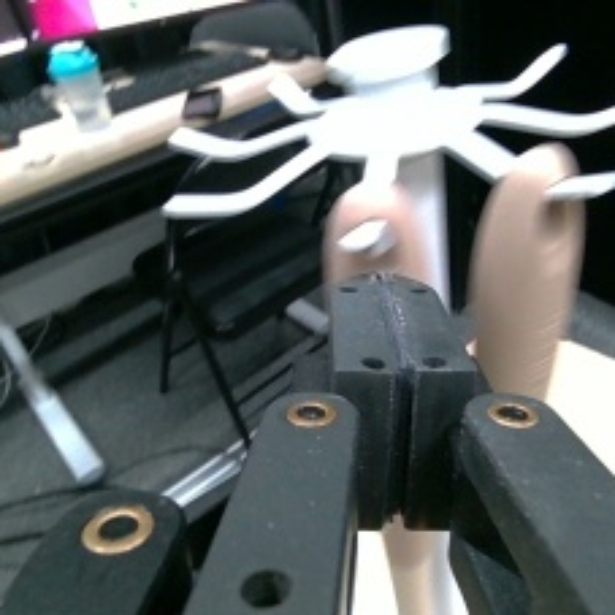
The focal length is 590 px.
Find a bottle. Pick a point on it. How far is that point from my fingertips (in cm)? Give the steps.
Where the fingertips would meet: pixel (391, 359), depth ≈ 11.2 cm
Bottle: pixel (74, 66), depth ≈ 110.1 cm
Forward = object depth − fingertip depth = 110.1 − 11.2 = 98.9 cm
Right of the fingertips ≈ -50.3 cm
Down from the fingertips ≈ -49.4 cm
Total distance = √(forward² + right² + down²) = √(98.9² + (-50.3)² + (-49.4)²) = 121.5 cm
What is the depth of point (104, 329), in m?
1.916
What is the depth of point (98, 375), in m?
1.734
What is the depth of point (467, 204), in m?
1.590
